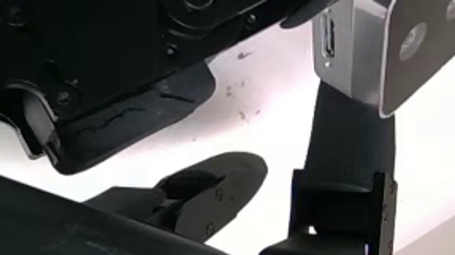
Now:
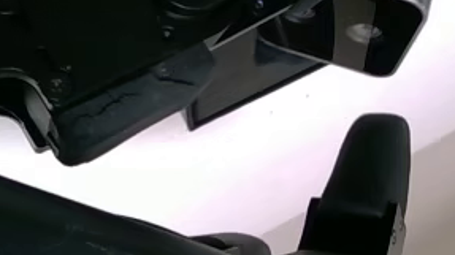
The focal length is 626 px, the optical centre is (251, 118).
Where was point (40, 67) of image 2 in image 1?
on the gripper
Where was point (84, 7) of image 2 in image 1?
on the gripper
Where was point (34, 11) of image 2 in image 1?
on the gripper
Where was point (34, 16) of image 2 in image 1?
on the gripper
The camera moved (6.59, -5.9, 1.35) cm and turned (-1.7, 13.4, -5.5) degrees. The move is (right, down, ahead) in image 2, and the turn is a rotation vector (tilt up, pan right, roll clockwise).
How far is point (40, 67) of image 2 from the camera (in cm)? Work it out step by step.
Same point in image 1: it moves with the camera, so can't triangulate
Estimated depth ~ 7.8 cm
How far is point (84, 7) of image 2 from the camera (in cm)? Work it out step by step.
Same point in image 1: it moves with the camera, so can't triangulate
Estimated depth ~ 8.2 cm
